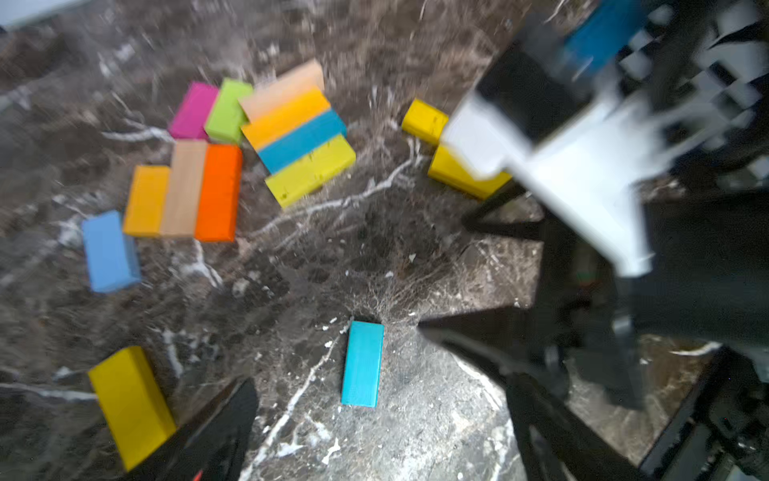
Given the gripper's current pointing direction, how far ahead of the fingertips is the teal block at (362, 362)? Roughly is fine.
The teal block at (362, 362) is 9 cm ahead.
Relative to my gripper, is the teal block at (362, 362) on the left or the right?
Looks like left.
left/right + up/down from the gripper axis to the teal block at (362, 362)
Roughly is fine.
Go 1 cm to the left and 10 cm down.
